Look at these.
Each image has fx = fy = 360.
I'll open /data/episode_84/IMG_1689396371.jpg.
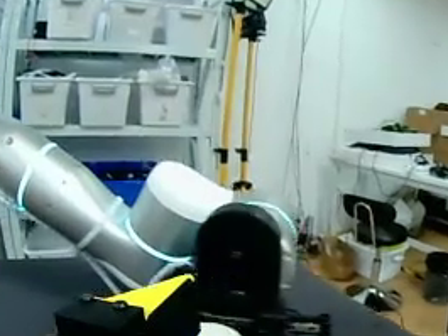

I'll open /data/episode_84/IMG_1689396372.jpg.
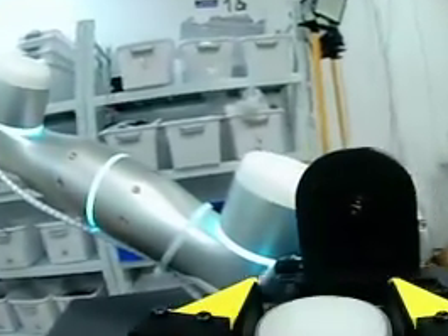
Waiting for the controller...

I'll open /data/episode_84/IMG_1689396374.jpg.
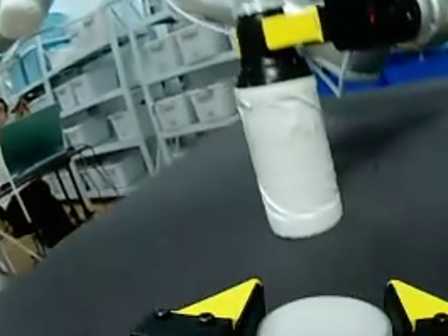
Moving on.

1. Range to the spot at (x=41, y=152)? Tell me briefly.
Depth: 1.60m.
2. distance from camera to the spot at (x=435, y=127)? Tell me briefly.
Approximately 0.41m.
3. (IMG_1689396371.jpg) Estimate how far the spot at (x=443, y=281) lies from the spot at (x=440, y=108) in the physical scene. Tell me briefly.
Around 1.91m.
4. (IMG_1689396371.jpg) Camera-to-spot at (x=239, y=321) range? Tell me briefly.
Roughly 0.25m from the viewpoint.
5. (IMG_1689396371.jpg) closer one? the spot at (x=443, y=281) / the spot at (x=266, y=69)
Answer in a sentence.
The spot at (x=443, y=281) is nearer the lens.
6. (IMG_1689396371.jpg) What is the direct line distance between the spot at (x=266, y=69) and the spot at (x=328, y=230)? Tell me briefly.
Somewhere around 1.34m.
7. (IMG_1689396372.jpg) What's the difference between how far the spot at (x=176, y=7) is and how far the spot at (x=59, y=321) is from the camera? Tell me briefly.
Roughly 1.59m farther from the camera.
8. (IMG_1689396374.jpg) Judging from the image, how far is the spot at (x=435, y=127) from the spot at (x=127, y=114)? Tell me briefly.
Close to 2.49m.
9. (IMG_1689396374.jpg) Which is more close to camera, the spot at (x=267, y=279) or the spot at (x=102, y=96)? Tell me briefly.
The spot at (x=267, y=279), I think.
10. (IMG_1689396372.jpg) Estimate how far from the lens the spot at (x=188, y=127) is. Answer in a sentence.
The depth is 1.66m.
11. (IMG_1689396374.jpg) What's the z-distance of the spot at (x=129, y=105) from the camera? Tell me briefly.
Around 2.57m.
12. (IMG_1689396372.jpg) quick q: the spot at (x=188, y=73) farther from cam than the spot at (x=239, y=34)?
No
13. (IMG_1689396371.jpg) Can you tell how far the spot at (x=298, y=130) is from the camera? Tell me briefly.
Approximately 2.49m.
